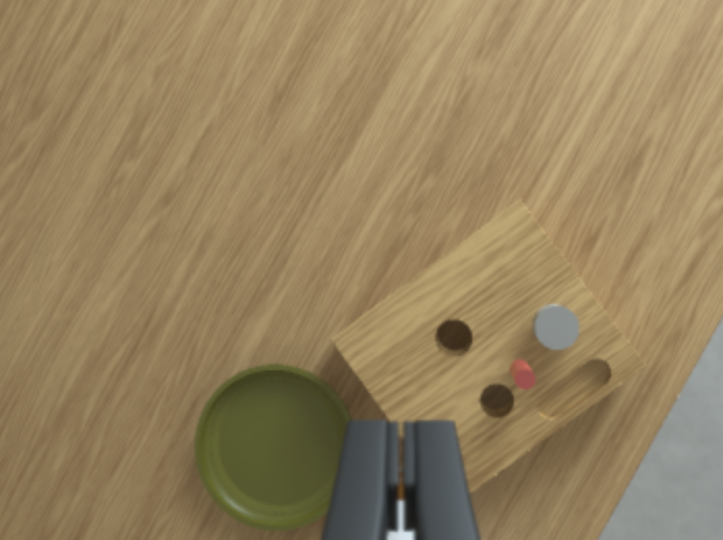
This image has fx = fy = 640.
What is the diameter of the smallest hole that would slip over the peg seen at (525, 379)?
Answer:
~15 millimeters.
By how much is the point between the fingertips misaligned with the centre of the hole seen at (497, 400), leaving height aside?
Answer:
~77 millimeters.
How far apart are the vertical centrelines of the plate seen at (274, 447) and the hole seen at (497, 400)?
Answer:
~191 millimeters.
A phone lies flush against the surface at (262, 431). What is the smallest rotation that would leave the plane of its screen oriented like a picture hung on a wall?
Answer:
~90 degrees.
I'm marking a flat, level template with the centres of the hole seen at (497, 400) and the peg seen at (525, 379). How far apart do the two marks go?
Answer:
~31 millimeters.
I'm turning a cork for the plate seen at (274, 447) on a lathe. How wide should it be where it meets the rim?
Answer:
~130 millimeters.
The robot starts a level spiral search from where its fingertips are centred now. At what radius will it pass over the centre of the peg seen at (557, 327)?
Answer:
~84 millimeters.
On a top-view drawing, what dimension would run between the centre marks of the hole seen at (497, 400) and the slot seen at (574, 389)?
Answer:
~61 millimeters.
